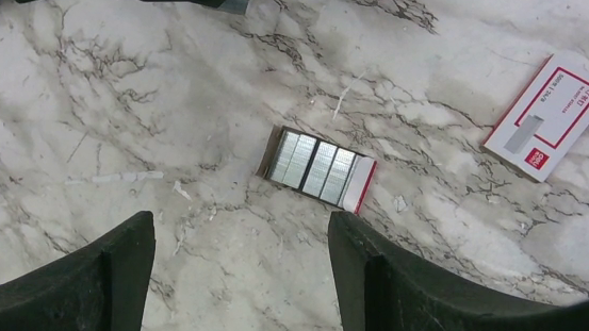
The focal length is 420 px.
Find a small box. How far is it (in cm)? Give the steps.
Location: (532, 137)
Opposite edges: (520, 95), (576, 138)
Span in pixels = √((576 − 520)² + (138 − 95)²) = 71 px
Actual span ≈ 4.0 cm
Distance from the camera = focal length × actual span ÷ span in pixels = 420 × 4.0 ÷ 71 = 23.7 cm
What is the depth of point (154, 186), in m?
0.321
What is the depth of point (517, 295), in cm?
25.1
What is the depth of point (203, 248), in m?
0.306
